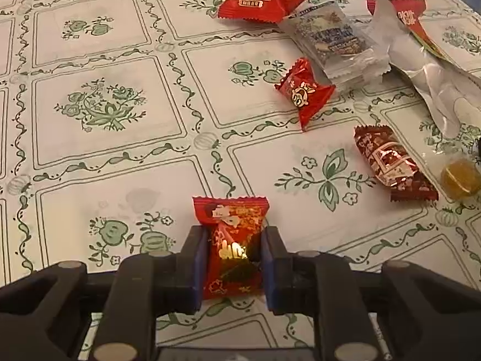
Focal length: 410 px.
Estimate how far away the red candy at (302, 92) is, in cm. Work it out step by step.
Actual span ≈ 2.8 cm
Endpoints: (285, 75), (319, 109)
Span in pixels = √((319 − 285)² + (109 − 75)²) = 48 px
Distance from the camera = focal length × actual span ÷ span in pixels = 410 × 2.8 ÷ 48 = 23.9 cm
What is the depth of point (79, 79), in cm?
24.0
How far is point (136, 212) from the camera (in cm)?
18.3
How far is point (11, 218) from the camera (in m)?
0.172
